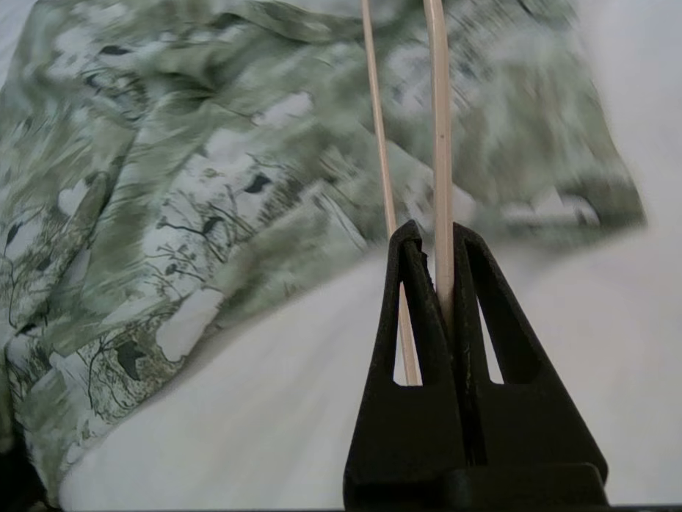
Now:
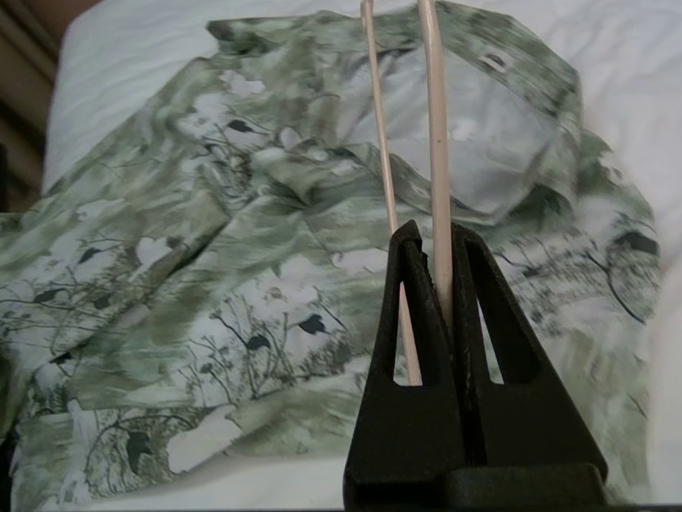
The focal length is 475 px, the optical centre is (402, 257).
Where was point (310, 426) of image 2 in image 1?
[289, 266]
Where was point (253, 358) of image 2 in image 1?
[211, 237]
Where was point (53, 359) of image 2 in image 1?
[17, 332]
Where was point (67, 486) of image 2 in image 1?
[82, 428]
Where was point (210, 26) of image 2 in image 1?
out of view
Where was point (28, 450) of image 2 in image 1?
[35, 426]
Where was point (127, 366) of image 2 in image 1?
[94, 306]
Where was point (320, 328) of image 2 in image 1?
[265, 181]
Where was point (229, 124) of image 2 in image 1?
[101, 51]
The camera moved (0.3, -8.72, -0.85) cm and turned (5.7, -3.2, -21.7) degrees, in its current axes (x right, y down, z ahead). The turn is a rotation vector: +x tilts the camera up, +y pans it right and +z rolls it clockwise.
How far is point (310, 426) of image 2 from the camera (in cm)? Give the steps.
Match in image 1: (289, 266)
Lens distortion: small
With the camera's turn undone = (289, 266) rotated by (-5.7, 3.2, 21.7) degrees = (312, 275)
Shift in y = 275 - 426 = -151 px
Pixels from centre = 275 - 257 = 18 px
Depth = (focal length · move down - pixels from centre · move ahead) / shift = (475 · (-8.72) - 18 · (-0.85)) / (-151) = (-4142 - (-15.3)) / (-151) = -4126.7 / (-151) = 27.3 cm
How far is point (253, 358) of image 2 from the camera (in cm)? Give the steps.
Match in image 1: (211, 237)
Lens distortion: small
With the camera's turn undone = (211, 237) rotated by (-5.7, 3.2, 21.7) degrees = (253, 221)
Shift in y = 221 - 358 = -137 px
Pixels from centre = 221 - 257 = -36 px
Depth = (focal length · move down - pixels from centre · move ahead) / shift = (475 · (-8.72) - (-36) · (-0.85)) / (-137) = (-4142 - 30.6) / (-137) = -4172.6 / (-137) = 30.5 cm
